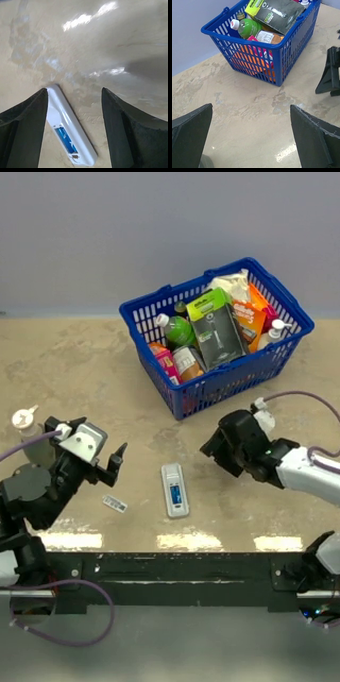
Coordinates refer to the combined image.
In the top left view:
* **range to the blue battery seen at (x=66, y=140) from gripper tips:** 0.116 metres
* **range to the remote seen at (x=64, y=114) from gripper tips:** 0.081 metres
